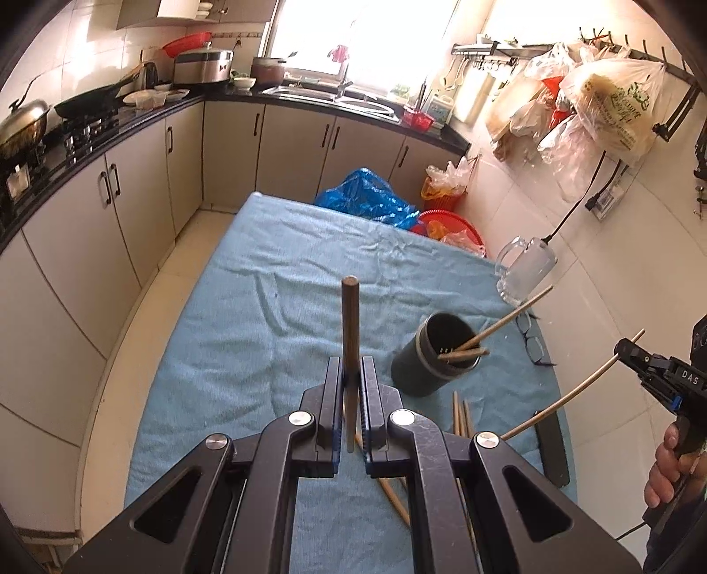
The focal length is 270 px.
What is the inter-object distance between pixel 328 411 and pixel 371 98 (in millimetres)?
1842

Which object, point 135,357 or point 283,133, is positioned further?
point 283,133

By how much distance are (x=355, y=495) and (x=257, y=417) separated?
14.2 cm

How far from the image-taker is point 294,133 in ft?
3.90

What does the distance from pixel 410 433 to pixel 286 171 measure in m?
1.52

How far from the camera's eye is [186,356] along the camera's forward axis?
0.28 metres

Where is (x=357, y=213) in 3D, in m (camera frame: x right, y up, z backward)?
(0.020, 0.271, -0.879)

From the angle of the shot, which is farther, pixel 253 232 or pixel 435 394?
pixel 253 232

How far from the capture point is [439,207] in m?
1.23

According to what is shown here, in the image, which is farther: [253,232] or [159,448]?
[253,232]

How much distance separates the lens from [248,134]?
3.856 ft

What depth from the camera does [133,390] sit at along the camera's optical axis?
2.522ft

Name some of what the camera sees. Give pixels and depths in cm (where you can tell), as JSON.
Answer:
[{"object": "blue cloth", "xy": [248, 336], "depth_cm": 33.3}, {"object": "dark holder", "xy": [424, 367], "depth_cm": 29.3}, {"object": "dark chopstick", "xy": [350, 327]}]

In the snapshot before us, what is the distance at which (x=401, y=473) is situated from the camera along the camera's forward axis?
0.07 m

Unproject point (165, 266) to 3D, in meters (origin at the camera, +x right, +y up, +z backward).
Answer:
(-0.977, 0.149, -1.177)

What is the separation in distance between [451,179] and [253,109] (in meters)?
1.03

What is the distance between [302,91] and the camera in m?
1.26

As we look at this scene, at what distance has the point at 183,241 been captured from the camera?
1.31m
